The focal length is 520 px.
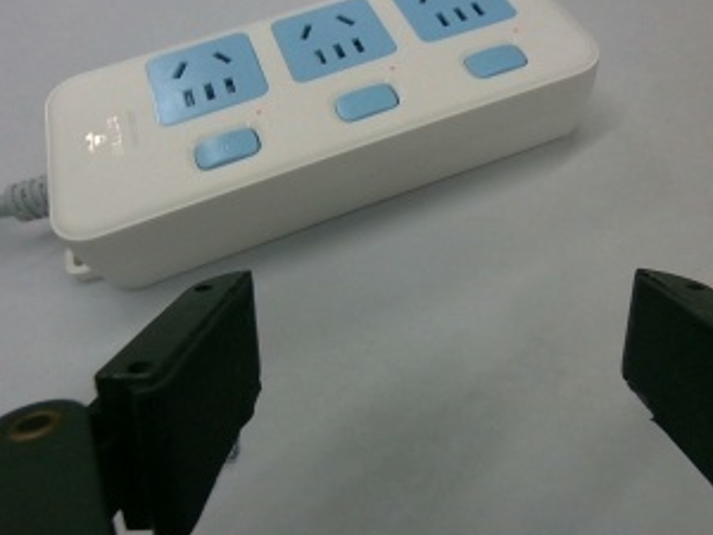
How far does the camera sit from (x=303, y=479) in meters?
0.13

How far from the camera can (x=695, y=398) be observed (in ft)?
0.24

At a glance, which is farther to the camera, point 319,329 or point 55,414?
point 319,329

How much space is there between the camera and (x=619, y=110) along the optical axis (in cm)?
17.6

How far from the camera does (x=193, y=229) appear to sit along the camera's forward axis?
0.486 ft

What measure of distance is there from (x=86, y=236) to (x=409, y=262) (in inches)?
3.46

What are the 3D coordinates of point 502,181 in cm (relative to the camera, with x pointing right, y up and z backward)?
(4.8, 2.8, -16.7)

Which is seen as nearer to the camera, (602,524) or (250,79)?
(602,524)

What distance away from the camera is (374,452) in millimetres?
130

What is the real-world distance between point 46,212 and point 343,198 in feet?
0.30

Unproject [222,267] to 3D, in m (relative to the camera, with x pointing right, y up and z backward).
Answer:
(-0.041, 0.000, -0.165)

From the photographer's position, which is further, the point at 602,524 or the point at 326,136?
the point at 326,136

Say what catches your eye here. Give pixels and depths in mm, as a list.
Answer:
- power strip [312,110]: 153 mm

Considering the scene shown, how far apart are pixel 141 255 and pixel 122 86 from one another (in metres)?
0.06

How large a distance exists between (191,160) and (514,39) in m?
0.10

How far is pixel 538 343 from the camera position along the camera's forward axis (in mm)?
138

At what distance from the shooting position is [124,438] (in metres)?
0.07

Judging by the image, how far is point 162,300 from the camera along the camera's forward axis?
0.16m
